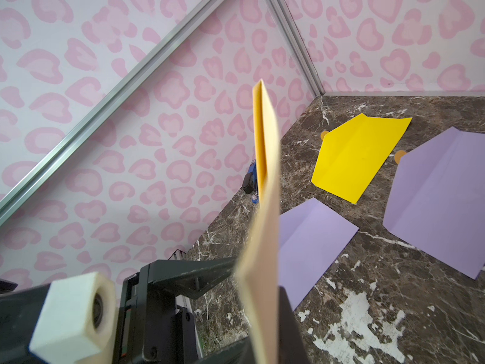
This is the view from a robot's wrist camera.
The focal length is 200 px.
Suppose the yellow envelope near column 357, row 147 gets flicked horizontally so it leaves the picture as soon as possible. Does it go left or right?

right

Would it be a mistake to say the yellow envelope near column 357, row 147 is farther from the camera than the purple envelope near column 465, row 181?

no

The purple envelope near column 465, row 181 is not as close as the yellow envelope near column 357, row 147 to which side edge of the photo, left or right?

left

